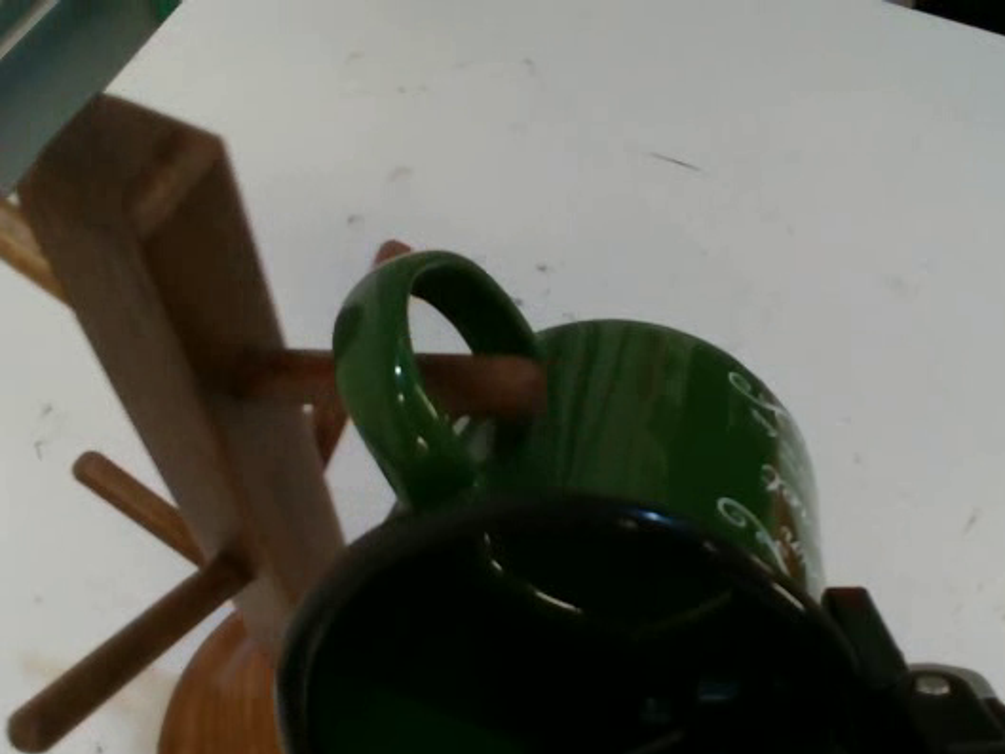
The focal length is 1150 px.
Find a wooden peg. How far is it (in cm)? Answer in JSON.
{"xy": [107, 669], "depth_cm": 22.0}
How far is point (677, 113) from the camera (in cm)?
61.4
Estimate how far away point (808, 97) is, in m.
0.62
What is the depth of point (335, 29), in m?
0.64
